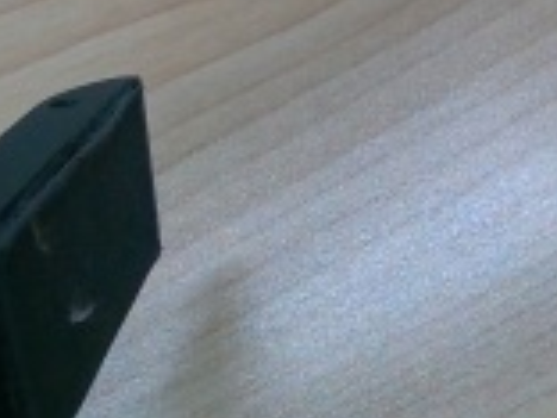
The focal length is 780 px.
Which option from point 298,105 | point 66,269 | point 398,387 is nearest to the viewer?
point 66,269

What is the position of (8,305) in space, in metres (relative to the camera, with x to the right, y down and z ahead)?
(-0.023, 0.008, 0.073)

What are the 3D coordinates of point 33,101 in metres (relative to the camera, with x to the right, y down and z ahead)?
(-0.042, -0.019, 0.144)

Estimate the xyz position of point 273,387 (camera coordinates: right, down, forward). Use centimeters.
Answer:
(0.0, 2.6, 11.9)

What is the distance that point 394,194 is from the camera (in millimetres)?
128

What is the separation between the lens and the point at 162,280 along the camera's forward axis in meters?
0.13

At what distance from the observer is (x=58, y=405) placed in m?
0.08

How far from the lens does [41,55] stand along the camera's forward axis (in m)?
0.15

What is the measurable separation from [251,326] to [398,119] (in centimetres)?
4.3

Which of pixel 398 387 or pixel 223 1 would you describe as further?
pixel 223 1

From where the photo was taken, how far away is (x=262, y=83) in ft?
0.46

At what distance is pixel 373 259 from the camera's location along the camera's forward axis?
4.90 inches

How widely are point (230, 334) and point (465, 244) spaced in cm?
3.9

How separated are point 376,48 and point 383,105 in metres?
0.01

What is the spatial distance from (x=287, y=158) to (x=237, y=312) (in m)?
0.03

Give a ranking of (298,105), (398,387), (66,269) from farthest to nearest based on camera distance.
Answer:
1. (298,105)
2. (398,387)
3. (66,269)

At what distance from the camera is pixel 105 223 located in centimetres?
9.1

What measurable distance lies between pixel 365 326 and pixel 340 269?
0.01 m

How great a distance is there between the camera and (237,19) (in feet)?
0.48

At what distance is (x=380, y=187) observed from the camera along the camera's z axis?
129 millimetres

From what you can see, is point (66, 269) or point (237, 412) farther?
point (237, 412)

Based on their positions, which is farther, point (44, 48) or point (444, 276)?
point (44, 48)
